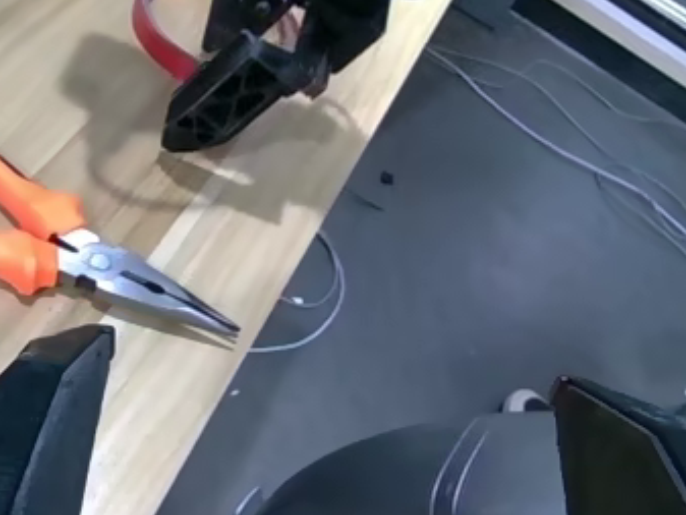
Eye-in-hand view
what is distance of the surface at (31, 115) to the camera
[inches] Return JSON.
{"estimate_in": 13.9}

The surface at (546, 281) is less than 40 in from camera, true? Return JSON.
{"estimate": false}

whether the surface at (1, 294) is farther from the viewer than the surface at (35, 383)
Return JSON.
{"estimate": true}

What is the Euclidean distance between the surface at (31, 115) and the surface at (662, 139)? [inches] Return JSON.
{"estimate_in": 66.6}

